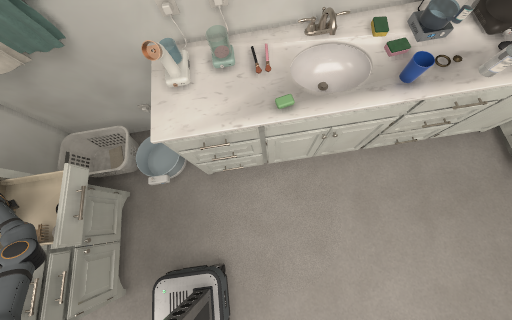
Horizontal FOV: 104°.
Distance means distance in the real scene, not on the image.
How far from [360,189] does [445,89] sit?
92.3 centimetres

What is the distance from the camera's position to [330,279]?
4.844 feet

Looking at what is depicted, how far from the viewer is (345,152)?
1.733 m

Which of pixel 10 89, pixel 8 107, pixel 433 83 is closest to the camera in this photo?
pixel 433 83

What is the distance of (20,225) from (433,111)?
6.154ft

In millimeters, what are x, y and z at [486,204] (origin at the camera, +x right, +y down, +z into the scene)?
(1763, 340, 1534)

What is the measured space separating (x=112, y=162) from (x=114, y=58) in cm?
108.8

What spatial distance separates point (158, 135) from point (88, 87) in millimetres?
811

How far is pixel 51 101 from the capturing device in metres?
1.387

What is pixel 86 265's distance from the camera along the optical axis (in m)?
1.257

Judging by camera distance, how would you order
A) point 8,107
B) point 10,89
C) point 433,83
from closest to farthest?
1. point 433,83
2. point 10,89
3. point 8,107

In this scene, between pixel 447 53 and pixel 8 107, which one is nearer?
pixel 447 53

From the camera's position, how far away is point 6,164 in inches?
52.20

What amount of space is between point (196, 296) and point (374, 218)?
1.377m

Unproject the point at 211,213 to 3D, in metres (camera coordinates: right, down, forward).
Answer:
(-0.372, 0.447, 1.677)

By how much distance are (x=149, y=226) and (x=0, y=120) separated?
120.0cm

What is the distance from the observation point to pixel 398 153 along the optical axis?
1.695 meters

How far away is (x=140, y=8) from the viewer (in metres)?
0.903

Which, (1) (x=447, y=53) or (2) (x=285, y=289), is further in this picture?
(2) (x=285, y=289)

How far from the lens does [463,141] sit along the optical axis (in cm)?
168.1

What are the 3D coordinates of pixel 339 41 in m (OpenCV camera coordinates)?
(0.428, -0.608, 1.030)

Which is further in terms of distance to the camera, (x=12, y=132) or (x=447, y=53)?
(x=12, y=132)

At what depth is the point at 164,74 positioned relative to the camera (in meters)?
1.049
